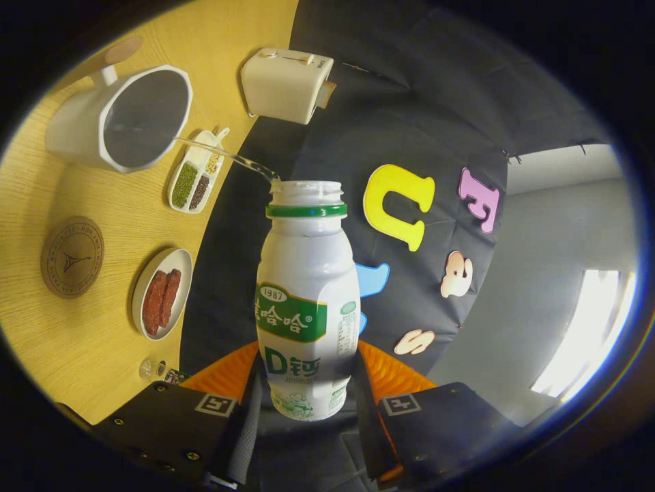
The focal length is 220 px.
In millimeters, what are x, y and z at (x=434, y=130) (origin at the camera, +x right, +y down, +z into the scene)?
(577, -701, 931)

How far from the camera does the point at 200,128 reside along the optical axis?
1.140 feet

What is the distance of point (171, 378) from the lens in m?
0.296

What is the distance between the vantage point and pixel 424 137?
0.915m

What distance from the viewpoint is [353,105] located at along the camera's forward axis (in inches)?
31.79

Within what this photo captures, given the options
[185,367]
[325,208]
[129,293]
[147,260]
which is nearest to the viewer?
[325,208]

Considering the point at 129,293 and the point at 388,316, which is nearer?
the point at 129,293

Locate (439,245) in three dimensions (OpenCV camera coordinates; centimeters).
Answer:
(54.1, -0.7, 98.5)

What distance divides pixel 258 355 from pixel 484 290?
4.733ft

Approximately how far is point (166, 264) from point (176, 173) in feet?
0.715

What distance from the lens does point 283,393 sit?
0.106m

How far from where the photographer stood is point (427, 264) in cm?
97.1

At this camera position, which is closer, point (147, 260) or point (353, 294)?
point (353, 294)

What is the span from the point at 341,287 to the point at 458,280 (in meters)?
1.188

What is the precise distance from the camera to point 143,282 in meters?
0.285

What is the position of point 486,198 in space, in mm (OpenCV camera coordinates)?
(968, -337, 1075)

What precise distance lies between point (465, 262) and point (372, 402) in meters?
1.222

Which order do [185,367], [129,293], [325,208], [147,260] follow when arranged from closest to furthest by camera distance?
[325,208]
[129,293]
[147,260]
[185,367]

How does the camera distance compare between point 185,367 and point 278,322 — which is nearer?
point 278,322

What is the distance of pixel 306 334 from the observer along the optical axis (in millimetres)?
93

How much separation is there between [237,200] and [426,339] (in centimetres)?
118.2

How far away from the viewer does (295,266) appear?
9.1cm

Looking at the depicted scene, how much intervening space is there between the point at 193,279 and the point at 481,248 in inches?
56.84
